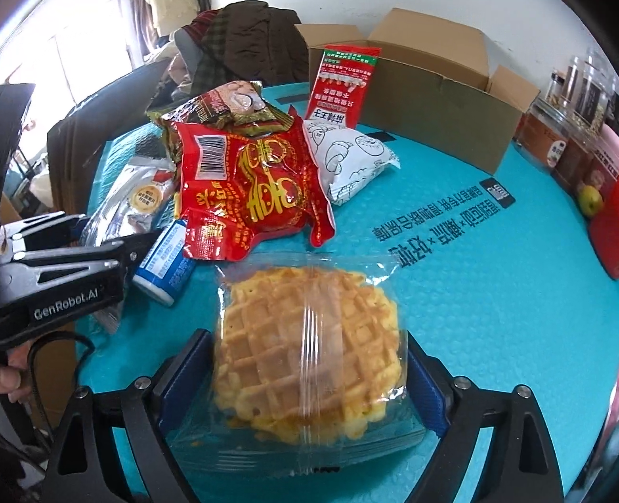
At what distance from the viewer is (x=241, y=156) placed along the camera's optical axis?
0.134m

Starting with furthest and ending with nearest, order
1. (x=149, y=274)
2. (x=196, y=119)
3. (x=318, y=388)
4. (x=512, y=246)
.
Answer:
(x=512, y=246) → (x=196, y=119) → (x=149, y=274) → (x=318, y=388)

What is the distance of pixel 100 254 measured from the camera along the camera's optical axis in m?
0.086

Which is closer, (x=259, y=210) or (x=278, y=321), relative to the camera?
(x=278, y=321)

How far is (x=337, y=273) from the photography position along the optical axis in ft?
0.321

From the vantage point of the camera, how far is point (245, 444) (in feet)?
0.258

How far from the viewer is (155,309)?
0.122 m

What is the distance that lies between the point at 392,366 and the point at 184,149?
146 millimetres

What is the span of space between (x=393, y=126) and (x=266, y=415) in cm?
27.2

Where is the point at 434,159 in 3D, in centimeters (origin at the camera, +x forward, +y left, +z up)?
(21.3, -12.7, 9.5)

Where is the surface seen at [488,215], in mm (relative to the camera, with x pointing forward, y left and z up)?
(169, -155, 33)

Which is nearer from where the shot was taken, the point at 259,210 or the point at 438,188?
the point at 259,210

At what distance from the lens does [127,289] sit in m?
0.126

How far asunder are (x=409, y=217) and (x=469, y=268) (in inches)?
2.21

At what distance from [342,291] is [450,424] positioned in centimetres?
6.2

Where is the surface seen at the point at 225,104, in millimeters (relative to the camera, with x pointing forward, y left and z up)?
(131, 54, 97)

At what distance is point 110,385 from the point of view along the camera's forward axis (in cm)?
9.1

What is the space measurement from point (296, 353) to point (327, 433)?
3.2 cm

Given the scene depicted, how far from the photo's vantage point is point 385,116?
0.224 metres

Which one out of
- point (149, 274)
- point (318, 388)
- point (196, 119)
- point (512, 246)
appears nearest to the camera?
point (318, 388)

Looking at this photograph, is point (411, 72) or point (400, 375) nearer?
point (400, 375)

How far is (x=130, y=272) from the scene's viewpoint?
10.7cm

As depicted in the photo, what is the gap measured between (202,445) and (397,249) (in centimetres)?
15.7
